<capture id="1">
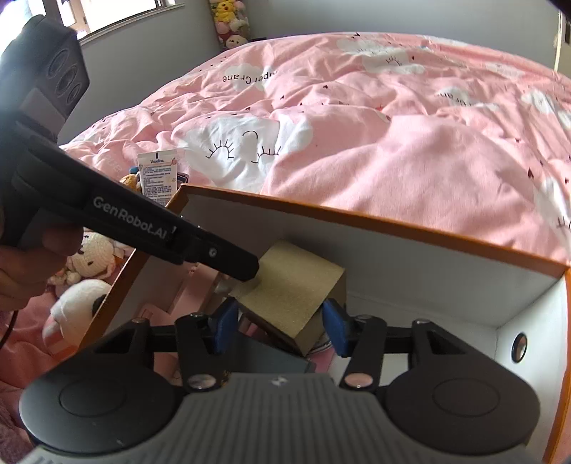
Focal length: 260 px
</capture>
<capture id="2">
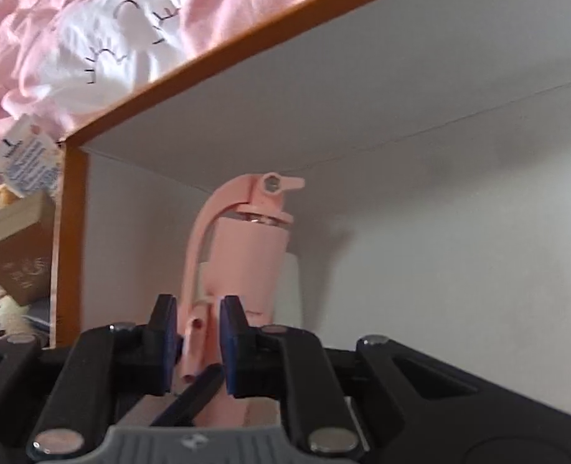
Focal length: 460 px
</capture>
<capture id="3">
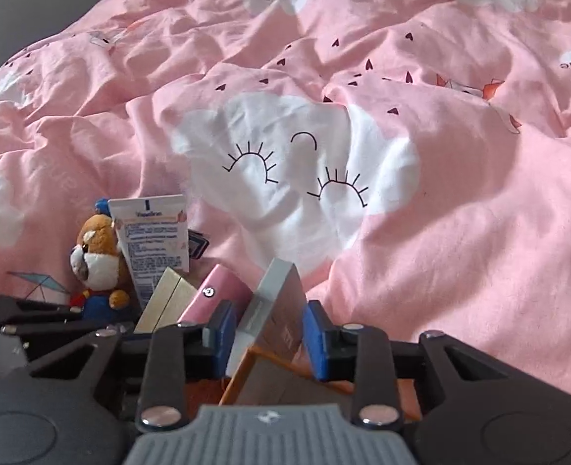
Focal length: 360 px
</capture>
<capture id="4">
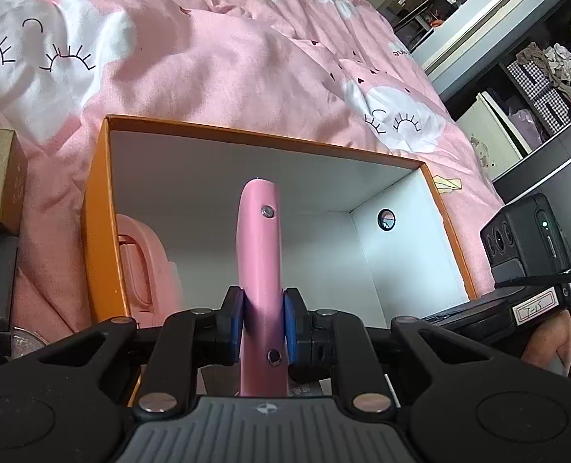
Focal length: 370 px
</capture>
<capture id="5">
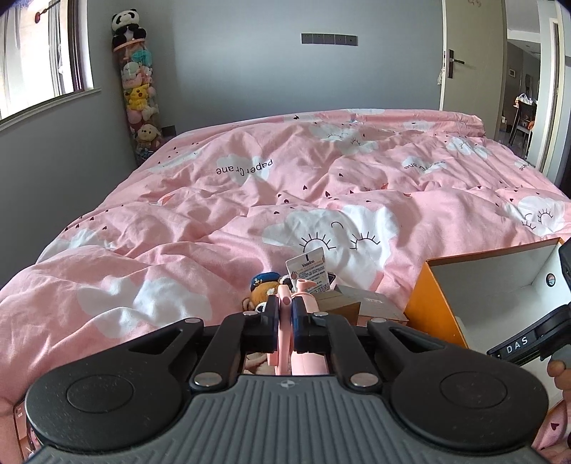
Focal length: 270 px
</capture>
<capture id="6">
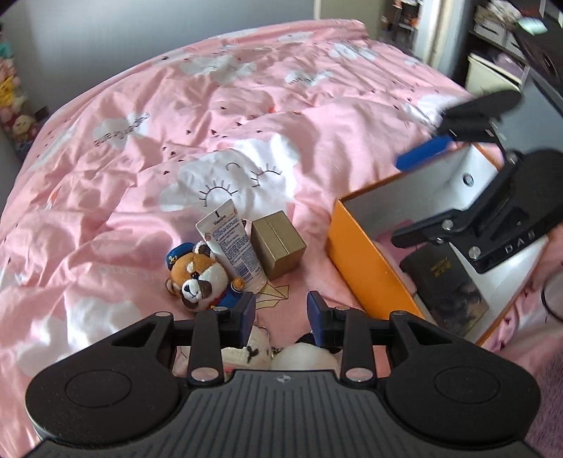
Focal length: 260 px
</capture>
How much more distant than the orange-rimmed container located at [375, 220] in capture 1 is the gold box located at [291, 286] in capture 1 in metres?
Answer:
0.030 m
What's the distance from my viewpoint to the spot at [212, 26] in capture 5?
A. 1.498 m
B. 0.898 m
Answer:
A
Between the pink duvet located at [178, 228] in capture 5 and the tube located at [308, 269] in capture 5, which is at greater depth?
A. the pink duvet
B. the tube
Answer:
A
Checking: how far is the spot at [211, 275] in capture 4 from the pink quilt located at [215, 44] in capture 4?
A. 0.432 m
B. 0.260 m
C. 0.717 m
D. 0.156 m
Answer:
B
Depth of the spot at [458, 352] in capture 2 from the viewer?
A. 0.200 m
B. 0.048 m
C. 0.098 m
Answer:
A
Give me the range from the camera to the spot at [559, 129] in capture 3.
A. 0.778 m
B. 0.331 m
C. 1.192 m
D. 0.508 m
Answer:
B
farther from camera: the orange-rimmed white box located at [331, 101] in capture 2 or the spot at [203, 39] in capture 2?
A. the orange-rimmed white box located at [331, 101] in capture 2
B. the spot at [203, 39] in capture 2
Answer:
B
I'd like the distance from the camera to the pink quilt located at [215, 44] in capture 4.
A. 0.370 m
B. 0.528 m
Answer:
A
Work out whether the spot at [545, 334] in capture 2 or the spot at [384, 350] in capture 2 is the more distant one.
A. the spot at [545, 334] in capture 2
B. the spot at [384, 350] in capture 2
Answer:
A
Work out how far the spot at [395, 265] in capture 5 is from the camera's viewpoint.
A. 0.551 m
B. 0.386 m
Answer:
B
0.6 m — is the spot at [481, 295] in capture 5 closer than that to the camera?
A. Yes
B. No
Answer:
A
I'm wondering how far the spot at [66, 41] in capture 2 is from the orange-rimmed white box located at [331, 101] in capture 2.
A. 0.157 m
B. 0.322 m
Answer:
B
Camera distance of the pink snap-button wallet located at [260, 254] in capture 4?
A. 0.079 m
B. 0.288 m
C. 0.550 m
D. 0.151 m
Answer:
D
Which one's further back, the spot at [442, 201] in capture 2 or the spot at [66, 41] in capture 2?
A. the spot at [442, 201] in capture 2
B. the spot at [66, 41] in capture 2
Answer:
B
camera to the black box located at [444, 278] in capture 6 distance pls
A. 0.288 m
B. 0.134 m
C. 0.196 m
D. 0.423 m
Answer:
A
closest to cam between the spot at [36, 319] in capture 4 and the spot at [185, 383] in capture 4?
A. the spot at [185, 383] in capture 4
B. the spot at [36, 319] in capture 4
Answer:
A
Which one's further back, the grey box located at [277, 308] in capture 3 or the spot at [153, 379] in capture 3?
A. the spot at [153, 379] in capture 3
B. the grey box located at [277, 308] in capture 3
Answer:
B
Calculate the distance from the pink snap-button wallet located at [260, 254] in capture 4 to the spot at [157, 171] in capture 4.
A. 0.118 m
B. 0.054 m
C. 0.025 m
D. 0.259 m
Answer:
A
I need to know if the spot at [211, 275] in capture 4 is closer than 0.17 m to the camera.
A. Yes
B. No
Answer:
B
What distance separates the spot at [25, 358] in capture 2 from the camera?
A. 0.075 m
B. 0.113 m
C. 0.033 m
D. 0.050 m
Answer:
A
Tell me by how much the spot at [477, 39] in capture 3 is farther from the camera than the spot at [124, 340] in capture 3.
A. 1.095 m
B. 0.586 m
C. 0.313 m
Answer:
C
